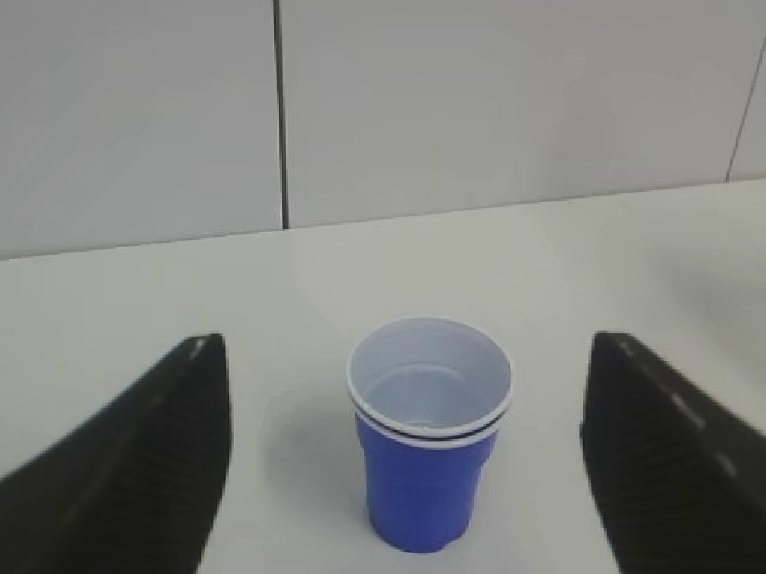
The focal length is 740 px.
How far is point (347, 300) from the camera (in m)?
0.494
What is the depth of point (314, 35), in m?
0.499
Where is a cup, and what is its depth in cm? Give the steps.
Position in the image: (427, 451)
Opposite edges: (357, 435), (496, 435)
Size in the image = 496 - 357 = 139 px
True size ≈ 5.7 cm
Depth = focal length × true size / size in the image = 740 × 5.7 / 139 = 30.3 cm
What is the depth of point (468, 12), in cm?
52.1
